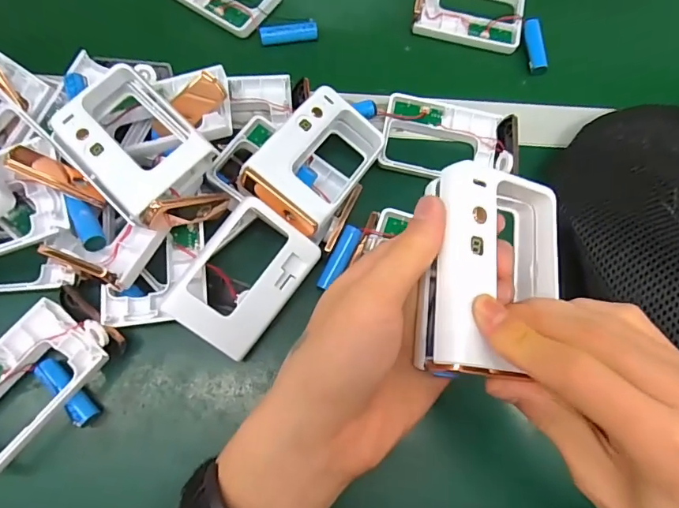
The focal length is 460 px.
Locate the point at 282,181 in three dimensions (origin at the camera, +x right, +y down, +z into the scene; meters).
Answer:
(-0.037, -0.047, 0.302)

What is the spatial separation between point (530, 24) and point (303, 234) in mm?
296

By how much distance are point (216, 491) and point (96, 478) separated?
138mm

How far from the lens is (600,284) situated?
0.302m

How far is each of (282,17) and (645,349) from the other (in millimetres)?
400

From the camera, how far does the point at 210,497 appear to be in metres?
0.207

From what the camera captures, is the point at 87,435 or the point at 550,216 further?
the point at 87,435

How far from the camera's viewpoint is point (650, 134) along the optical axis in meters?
0.360

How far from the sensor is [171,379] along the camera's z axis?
31.5 centimetres

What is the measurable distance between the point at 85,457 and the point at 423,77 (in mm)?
418

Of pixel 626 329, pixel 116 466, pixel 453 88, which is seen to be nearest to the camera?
pixel 626 329

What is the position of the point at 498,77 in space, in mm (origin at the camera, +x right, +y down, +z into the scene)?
(149, -165, 432)

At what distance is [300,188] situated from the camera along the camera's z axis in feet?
1.004

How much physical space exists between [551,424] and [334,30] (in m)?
0.392

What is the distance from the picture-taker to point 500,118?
1.243 ft

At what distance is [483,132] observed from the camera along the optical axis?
1.252 ft

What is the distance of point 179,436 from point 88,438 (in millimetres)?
58

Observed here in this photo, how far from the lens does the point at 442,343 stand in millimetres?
198

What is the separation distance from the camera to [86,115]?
299mm

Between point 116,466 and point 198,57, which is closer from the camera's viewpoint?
point 116,466

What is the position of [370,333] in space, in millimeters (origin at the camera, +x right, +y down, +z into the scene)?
(13, 33, 193)

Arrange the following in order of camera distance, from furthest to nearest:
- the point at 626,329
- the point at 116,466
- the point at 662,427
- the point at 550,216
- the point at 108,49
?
1. the point at 108,49
2. the point at 116,466
3. the point at 550,216
4. the point at 626,329
5. the point at 662,427

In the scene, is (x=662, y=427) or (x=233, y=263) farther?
(x=233, y=263)
